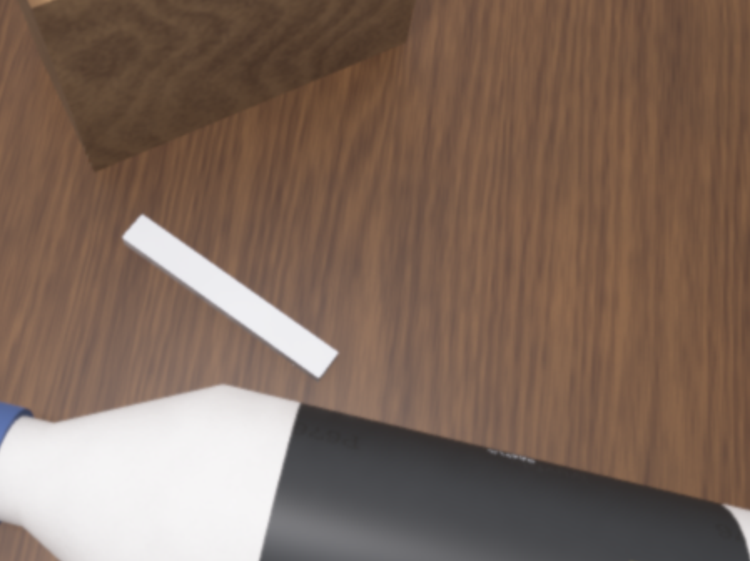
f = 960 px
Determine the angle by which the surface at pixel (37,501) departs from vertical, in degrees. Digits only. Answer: 51
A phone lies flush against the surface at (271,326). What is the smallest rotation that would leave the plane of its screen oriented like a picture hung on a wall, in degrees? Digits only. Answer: 90
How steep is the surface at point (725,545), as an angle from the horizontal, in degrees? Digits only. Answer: 34
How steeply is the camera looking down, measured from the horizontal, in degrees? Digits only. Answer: 68
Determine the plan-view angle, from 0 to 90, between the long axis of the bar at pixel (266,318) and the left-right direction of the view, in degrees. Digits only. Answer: 35
